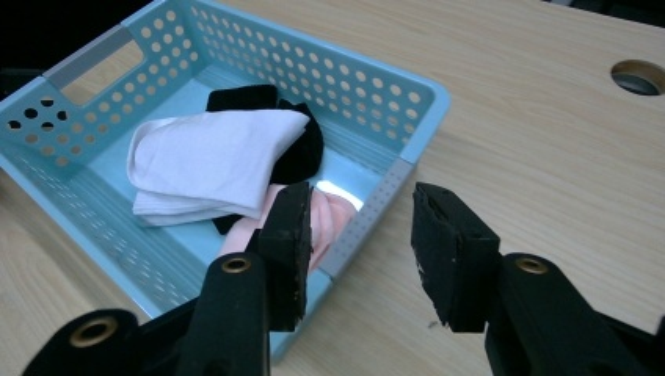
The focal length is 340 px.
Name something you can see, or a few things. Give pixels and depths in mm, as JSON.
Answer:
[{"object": "pink sock", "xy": [330, 213], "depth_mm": 252}]

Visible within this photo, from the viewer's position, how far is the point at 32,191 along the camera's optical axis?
0.212 meters

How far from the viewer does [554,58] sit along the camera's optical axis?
33.9 centimetres

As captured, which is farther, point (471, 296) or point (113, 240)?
point (113, 240)

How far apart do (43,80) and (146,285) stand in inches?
8.35

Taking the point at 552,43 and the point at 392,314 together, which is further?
the point at 552,43

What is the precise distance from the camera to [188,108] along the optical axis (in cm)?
35.6

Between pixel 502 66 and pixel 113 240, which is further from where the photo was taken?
pixel 502 66

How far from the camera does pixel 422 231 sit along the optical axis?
0.092m

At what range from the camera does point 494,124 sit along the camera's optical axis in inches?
12.00

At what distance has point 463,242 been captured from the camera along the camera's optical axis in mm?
72

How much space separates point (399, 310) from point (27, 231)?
0.327 meters

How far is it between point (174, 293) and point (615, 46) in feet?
1.507

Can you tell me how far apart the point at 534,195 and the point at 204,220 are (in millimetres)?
266

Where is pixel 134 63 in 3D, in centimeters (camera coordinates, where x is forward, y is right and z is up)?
(41.5, -24.2, 15.4)

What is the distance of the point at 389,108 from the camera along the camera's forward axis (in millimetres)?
260

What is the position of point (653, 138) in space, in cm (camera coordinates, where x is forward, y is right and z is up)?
(28.0, 26.7, 4.2)

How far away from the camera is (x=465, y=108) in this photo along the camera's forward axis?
31.8 cm
